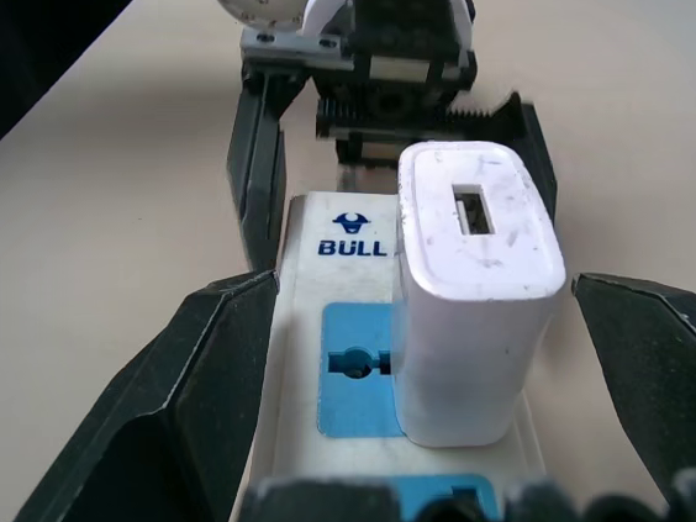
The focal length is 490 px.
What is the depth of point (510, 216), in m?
0.090
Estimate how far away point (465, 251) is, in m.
0.083
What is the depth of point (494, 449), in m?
0.099
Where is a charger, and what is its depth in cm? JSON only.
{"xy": [475, 277], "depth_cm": 7.9}
